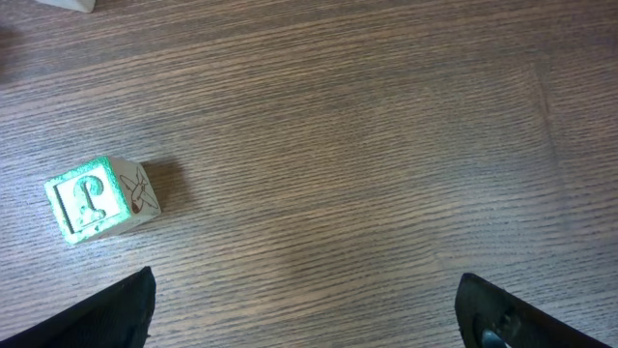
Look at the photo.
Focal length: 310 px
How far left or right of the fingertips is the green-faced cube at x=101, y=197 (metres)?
left: 0.09 m
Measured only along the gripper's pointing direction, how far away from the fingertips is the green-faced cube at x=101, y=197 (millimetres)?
around 44 mm
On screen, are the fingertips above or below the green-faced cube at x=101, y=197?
below
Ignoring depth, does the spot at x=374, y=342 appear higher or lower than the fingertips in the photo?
lower
